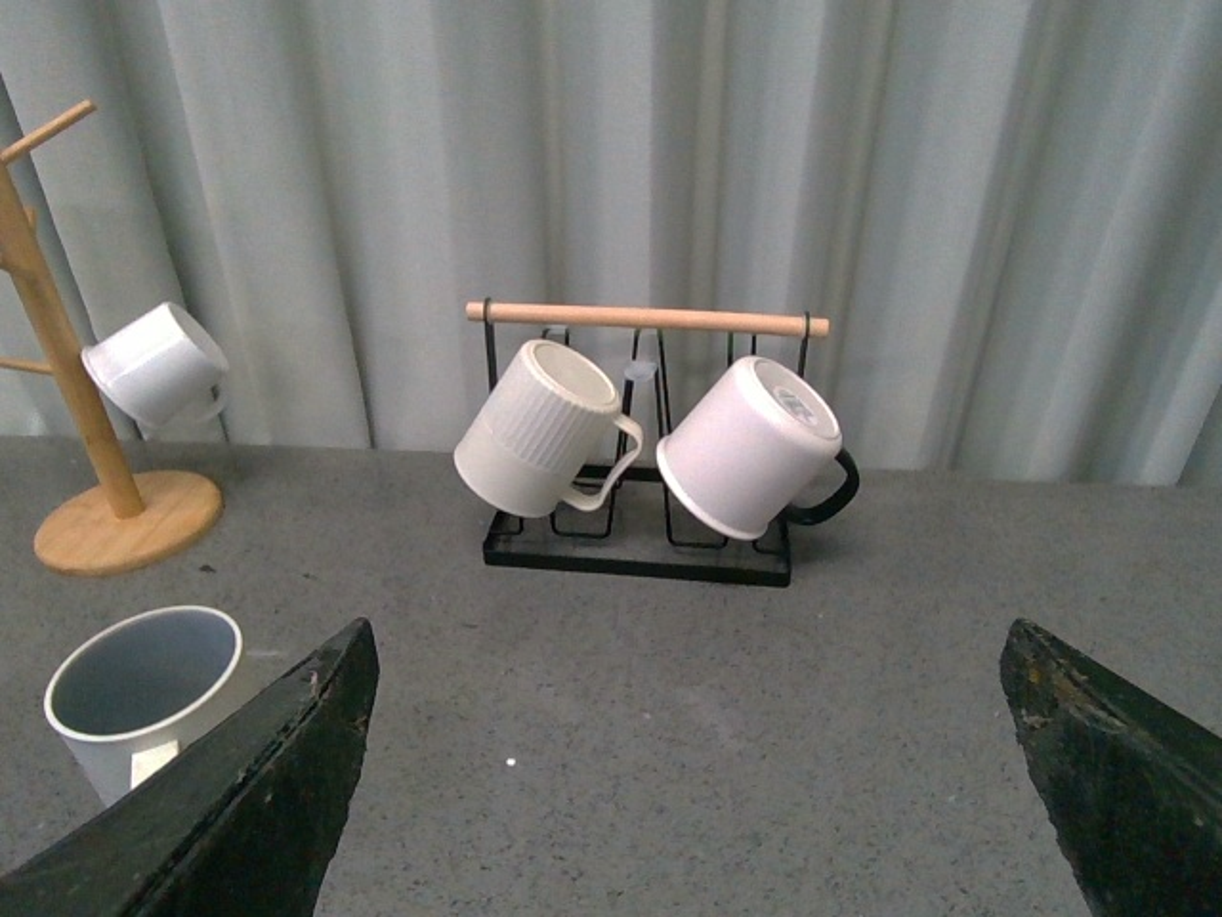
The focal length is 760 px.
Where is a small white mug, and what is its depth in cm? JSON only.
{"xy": [159, 362], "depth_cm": 52.9}
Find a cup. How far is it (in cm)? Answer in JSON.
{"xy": [541, 425], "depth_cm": 47.8}
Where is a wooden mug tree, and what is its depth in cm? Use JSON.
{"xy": [134, 520], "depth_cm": 59.4}
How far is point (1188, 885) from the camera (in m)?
0.07
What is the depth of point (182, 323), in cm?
54.2
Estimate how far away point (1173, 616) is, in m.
0.52
